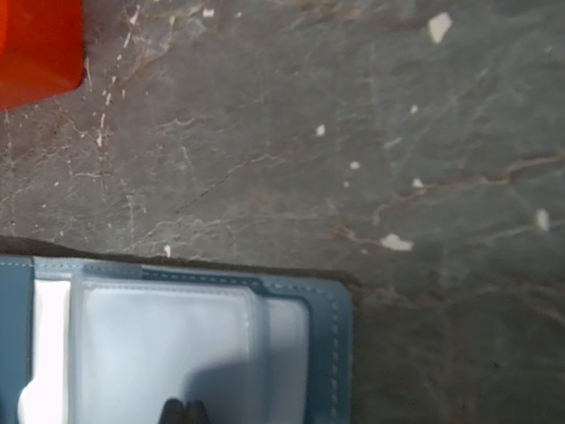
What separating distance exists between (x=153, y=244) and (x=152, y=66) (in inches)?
2.12

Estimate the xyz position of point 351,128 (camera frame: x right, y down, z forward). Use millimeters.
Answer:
(16, -20, 98)

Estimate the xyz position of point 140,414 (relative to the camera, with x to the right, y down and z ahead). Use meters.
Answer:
(-0.043, 0.058, 0.101)

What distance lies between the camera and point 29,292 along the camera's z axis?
0.112 m

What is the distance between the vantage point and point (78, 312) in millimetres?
107

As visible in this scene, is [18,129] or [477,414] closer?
[477,414]

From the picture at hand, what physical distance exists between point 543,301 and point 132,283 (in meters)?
0.098

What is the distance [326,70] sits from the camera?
100mm

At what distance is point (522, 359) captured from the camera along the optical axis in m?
0.091

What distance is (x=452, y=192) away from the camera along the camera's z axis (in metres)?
0.094

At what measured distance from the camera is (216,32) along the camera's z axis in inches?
4.14

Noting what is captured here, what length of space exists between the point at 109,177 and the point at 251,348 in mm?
68

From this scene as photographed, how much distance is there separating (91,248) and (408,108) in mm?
100

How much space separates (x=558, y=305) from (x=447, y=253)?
0.021 m

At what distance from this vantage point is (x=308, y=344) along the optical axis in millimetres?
95

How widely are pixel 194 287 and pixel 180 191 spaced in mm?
27

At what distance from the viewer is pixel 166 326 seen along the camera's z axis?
0.099m

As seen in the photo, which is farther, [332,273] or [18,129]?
[18,129]

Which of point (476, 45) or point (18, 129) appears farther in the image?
point (18, 129)

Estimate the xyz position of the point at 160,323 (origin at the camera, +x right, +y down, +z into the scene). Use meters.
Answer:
(-0.036, 0.031, 0.099)

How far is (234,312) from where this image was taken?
0.095m
